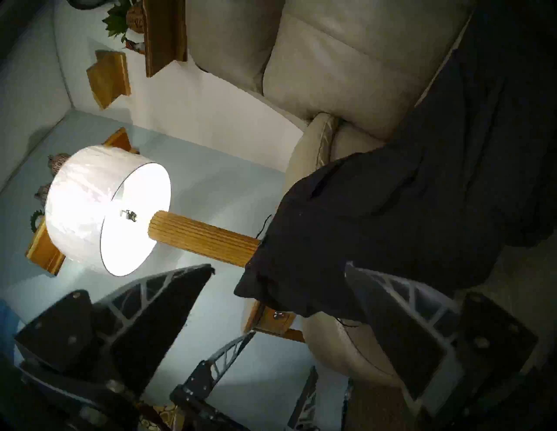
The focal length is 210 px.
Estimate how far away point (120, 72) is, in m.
1.10
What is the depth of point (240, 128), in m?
1.33
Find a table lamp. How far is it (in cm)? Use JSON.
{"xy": [118, 229], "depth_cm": 79.4}
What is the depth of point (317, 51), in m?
0.40
